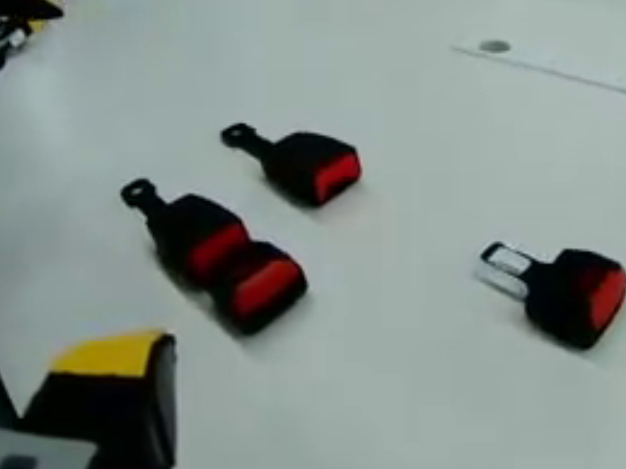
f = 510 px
For this image, determine the depth of the spot at pixel (279, 71). Spell it out.
fifty-eight centimetres

What depth does the camera see the spot at pixel (441, 66) at? Spell it out.
fifty-three centimetres

Which sits in front relative to the camera, the spot at pixel (412, 262) or the spot at pixel (496, 139)?
the spot at pixel (412, 262)

For this image, is the camera closer to the spot at pixel (358, 204) or not, when compared with the spot at pixel (470, 8)? (Y/N)
Y

